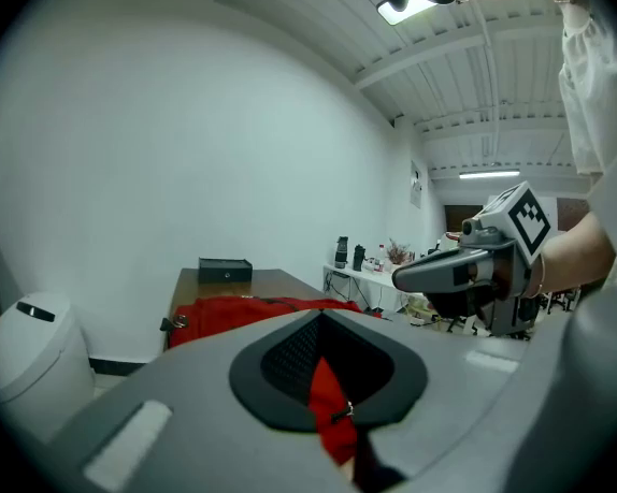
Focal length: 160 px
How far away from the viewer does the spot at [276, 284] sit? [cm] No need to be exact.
~76 cm.
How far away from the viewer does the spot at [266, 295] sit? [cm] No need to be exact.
~61 cm.
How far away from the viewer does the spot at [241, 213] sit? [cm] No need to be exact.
~84 cm.
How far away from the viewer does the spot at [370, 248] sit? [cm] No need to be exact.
~165 cm.
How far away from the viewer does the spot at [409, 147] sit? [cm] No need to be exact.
~163 cm.
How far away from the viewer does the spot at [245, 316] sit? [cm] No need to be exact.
~23 cm.
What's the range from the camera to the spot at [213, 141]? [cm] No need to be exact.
~68 cm.
